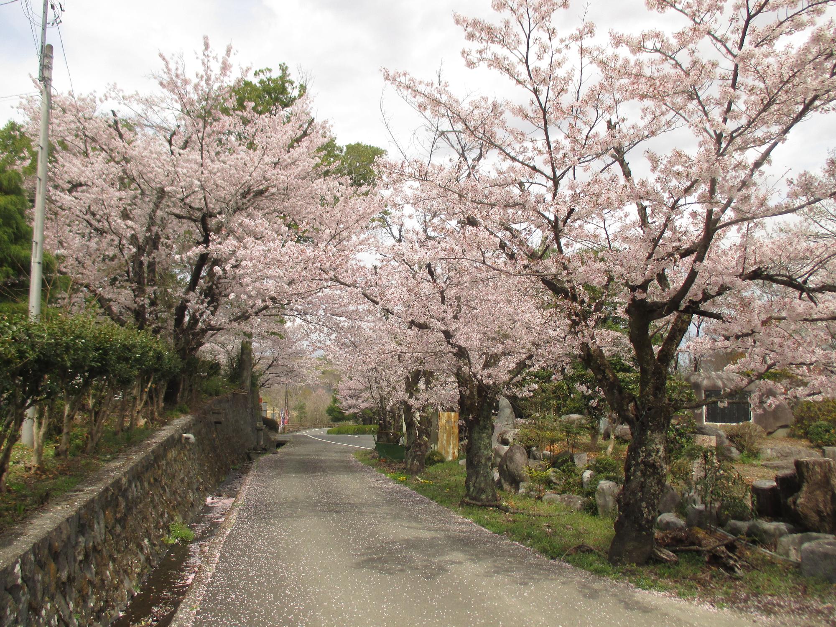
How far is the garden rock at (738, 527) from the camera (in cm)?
674.6
